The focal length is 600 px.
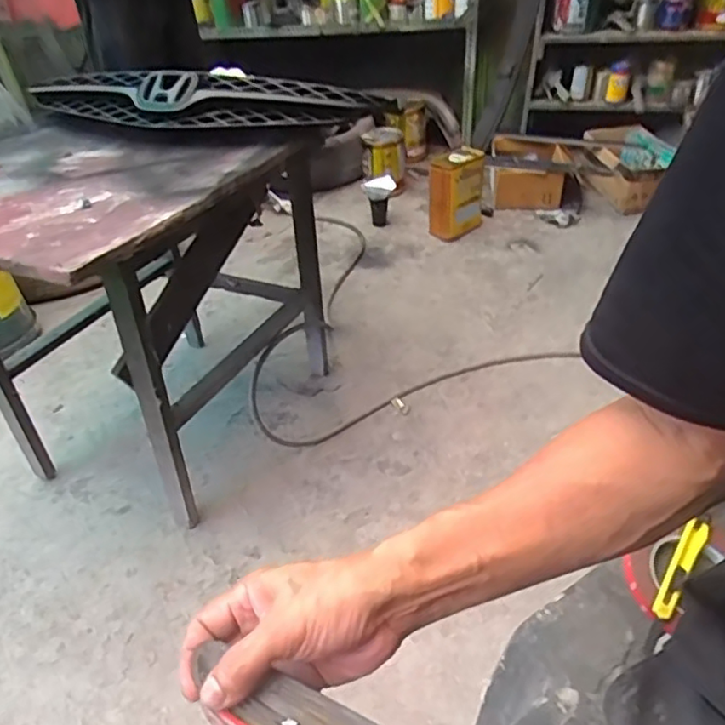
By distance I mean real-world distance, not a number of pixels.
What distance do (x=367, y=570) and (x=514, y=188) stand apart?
2.079 m

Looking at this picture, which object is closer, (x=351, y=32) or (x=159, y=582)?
(x=159, y=582)

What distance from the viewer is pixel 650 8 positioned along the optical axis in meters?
2.126

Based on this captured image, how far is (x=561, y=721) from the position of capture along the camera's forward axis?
47.8 centimetres

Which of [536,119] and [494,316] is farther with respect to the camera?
[536,119]

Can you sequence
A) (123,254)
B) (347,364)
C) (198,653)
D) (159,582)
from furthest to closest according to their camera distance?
(347,364)
(159,582)
(123,254)
(198,653)

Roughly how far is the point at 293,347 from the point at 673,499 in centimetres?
138.6

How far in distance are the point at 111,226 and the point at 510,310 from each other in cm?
128.2

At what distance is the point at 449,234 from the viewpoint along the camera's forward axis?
85.75 inches

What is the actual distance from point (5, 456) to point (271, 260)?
1.067m

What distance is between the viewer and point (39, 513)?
1235mm

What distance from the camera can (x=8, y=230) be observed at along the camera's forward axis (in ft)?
2.505

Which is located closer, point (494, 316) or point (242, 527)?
point (242, 527)

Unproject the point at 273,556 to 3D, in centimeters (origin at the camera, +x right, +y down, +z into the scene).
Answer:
(-17.2, 37.6, 114.2)

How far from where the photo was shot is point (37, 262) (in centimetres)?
68.5

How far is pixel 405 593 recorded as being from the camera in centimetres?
35.5

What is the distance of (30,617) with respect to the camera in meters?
1.038

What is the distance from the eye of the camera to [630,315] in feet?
1.142

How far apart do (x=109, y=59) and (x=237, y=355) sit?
101.4cm

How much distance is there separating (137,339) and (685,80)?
227.4 centimetres

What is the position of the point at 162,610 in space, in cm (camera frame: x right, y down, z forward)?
(-35.9, 44.4, 104.5)

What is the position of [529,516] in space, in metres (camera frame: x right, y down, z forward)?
(0.103, 0.096, 0.376)

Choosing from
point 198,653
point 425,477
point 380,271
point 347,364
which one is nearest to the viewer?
point 198,653
